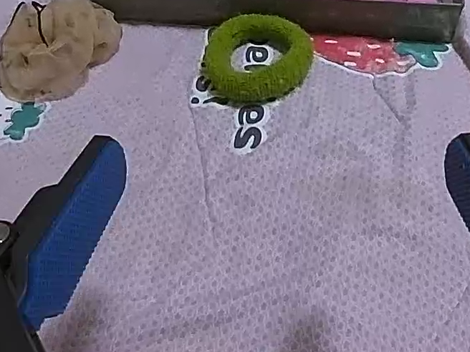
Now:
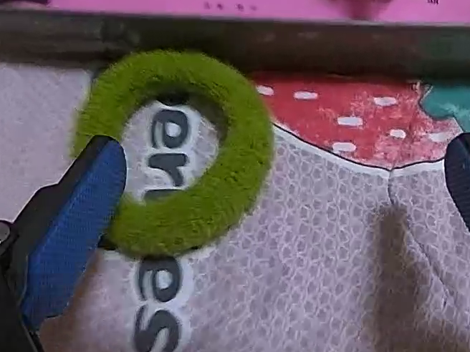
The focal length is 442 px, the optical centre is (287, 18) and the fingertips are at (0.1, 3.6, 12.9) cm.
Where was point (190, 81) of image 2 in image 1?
[270, 28]
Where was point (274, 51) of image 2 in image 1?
[313, 20]
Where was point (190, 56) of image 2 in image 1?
[270, 16]
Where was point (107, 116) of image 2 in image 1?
[223, 46]
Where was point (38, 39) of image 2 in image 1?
[177, 9]
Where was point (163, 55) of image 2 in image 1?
[255, 16]
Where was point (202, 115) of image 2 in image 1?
[275, 49]
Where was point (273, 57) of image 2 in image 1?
[313, 23]
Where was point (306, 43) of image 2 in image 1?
[331, 17]
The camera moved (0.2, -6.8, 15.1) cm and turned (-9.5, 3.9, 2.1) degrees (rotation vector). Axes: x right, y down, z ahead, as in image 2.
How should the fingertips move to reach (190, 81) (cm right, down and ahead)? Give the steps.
Match in image 1: (270, 28)
Lens distortion: small
Corrected for the turn = (270, 28) rotated by (9.5, -3.9, -2.1) degrees = (238, -45)
Disparity in y = -45 − 81 = -126 px
Pixels from centre = -45 − 18 = -63 px
Depth = (focal length × move down − pixels from centre × move ahead) ÷ disparity = (442 × (-6.8) − (-63) × 15.1) ÷ (-126) = (-3005.6 − (-951.3)) ÷ (-126) = -2054.3 ÷ (-126) = 16.3 cm
Right of the camera = (x − centre x) × depth ÷ focal length = (190 − 287) × 16.3 ÷ 442 = -3.6 cm
Down from the camera = (y − centre y) × depth ÷ focal length = (81 − 18) × 16.3 ÷ 442 = 2.3 cm
Offset = (right, down, depth) − fingertips = (-3.6, 2.3, 16.3) − (0.1, 3.6, 12.9) = (-3.7, -1.3, 3.4) cm
Would the fingertips close on that exact spot? no
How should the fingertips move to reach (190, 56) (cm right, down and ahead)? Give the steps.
Match in image 1: (270, 16)
Lens distortion: small
Corrected for the turn = (270, 16) rotated by (9.5, -3.9, -2.1) degrees = (238, -57)
Disparity in y = -57 − 56 = -113 px
Pixels from centre = -57 − 18 = -75 px
Depth = (focal length × move down − pixels from centre × move ahead) ÷ disparity = (442 × (-6.8) − (-75) × 15.1) ÷ (-113) = (-3005.6 − (-1132.5)) ÷ (-113) = -1873.1 ÷ (-113) = 16.6 cm
Right of the camera = (x − centre x) × depth ÷ focal length = (190 − 287) × 16.6 ÷ 442 = -3.6 cm
Down from the camera = (y − centre y) × depth ÷ focal length = (56 − 18) × 16.6 ÷ 442 = 1.4 cm
Offset = (right, down, depth) − fingertips = (-3.6, 1.4, 16.6) − (0.1, 3.6, 12.9) = (-3.7, -2.2, 3.7) cm
Would the fingertips close on that exact spot? no
